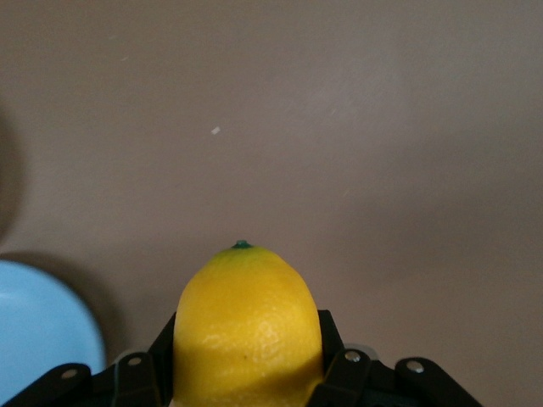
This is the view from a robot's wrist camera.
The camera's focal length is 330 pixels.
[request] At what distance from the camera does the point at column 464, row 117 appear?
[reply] Its depth is about 34.1 centimeters.
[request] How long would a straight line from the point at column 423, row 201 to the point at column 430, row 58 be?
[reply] About 14.6 centimeters, straight-line.
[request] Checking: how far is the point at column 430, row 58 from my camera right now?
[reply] That's 33.3 centimeters.
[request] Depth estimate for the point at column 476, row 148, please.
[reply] It's roughly 34.4 centimeters from the lens.
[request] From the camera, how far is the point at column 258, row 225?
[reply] Its depth is about 32.9 centimeters.
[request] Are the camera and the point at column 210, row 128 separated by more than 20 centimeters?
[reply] yes
